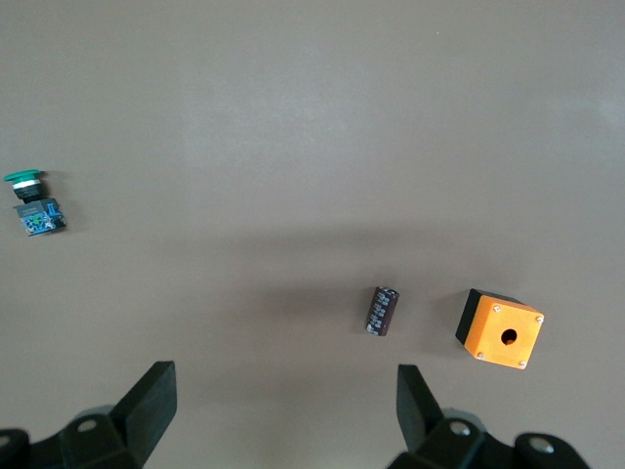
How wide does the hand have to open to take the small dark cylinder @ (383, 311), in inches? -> I'd say 1.3 in.
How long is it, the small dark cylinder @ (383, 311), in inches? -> Around 2.7 in, longest side.
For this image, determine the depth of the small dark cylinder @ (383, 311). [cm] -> That's 51.1 cm.
